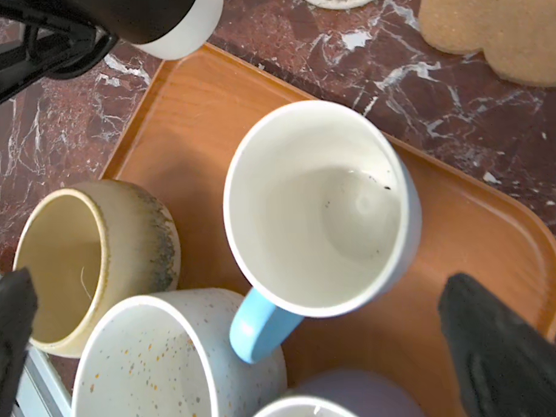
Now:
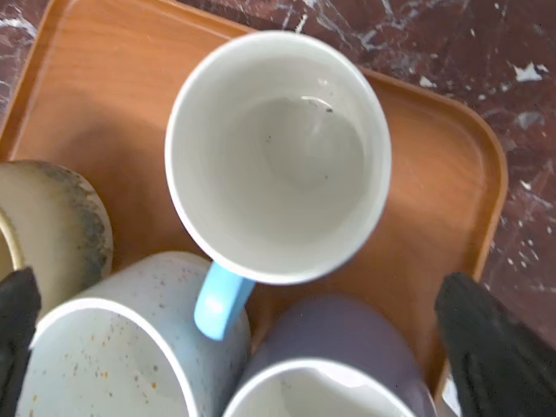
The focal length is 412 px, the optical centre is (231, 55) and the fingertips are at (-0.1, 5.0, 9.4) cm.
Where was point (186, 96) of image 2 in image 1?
[246, 147]
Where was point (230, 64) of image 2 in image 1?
[286, 126]
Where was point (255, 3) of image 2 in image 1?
[331, 80]
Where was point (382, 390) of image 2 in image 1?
out of view
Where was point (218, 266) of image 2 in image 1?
[255, 291]
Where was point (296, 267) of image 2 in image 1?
[317, 303]
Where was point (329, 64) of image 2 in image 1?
[370, 139]
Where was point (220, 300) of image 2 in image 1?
[252, 323]
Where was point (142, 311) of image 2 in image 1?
[189, 318]
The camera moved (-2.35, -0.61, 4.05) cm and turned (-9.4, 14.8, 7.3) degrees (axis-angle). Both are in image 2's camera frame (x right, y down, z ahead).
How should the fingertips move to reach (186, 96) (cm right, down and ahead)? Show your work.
Same point in image 1: (246, 147)
Lens distortion: small
Without the rotation = (246, 147) rotated by (9.4, -14.8, -7.3) degrees = (146, 83)
Shift in x = 146 − 186 = -40 px
Pixels from centre = 146 − 231 = -85 px
Depth = (focal length × move right − pixels from centre × move ahead) ÷ shift = (412 × (-2.35) − (-85) × 4.05) ÷ (-40) = (-968.2 − (-344.25)) ÷ (-40) = -623.95 ÷ (-40) = 15.6 cm
Right of the camera ≈ -1.7 cm
Down from the camera ≈ 1.4 cm
From the fingertips = (right, down, depth) − fingertips = (-1.7, 1.4, 15.6) − (-0.1, 5.0, 9.4) = (-1.6, -3.6, 6.2) cm
Between the fingers? no
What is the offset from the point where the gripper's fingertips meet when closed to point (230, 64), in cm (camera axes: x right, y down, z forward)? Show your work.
Same point in image 1: (286, 126)
Lens distortion: small
Without the rotation = (286, 126) rotated by (9.4, -14.8, -7.3) degrees = (183, 57)
Shift in x = 183 − 230 = -47 px
Pixels from centre = 183 − 231 = -48 px
Depth = (focal length × move right − pixels from centre × move ahead) ÷ shift = (412 × (-2.35) − (-48) × 4.05) ÷ (-47) = (-968.2 − (-194.4)) ÷ (-47) = -773.8 ÷ (-47) = 16.5 cm
Right of the camera = (x − centre x) × depth ÷ focal length = (230 − 231) × 16.5 ÷ 412 = 0.0 cm
Down from the camera = (y − centre y) × depth ÷ focal length = (64 − 55) × 16.5 ÷ 412 = 0.4 cm
From the fingertips = (right, down, depth) − fingertips = (0.0, 0.4, 16.5) − (-0.1, 5.0, 9.4) = (0.1, -4.6, 7.1) cm
Between the fingers? no
